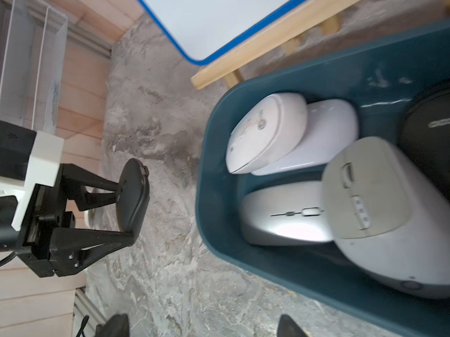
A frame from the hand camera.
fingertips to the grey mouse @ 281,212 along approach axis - 0.135 metres
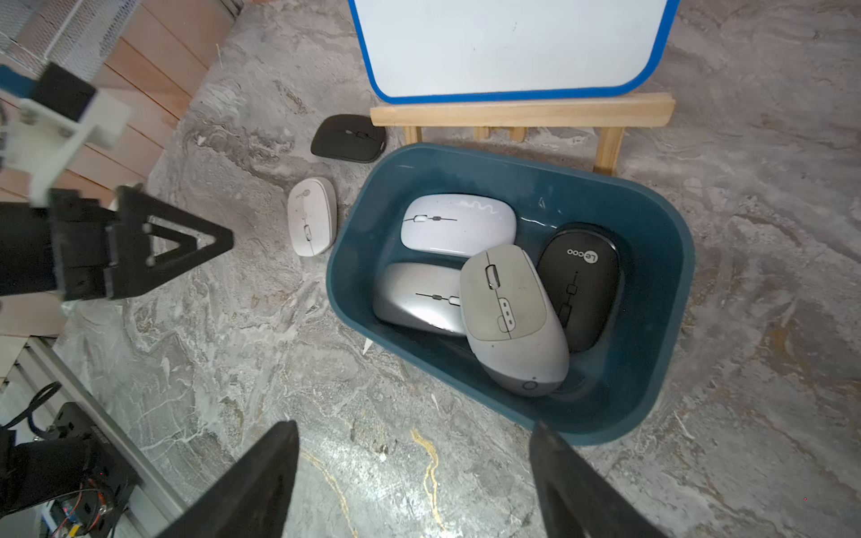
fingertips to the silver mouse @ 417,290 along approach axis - 0.175 metres
